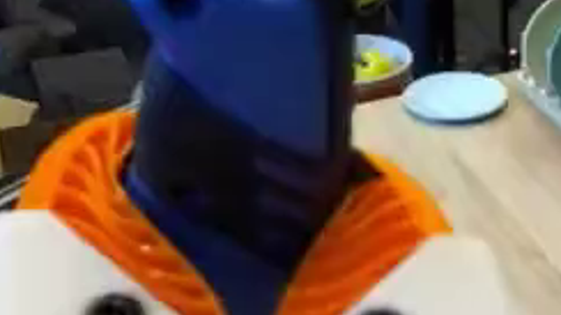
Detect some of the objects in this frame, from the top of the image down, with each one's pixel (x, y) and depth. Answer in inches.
white bowl: [396, 51], 42.2 in
light blue plate: [451, 97], 37.4 in

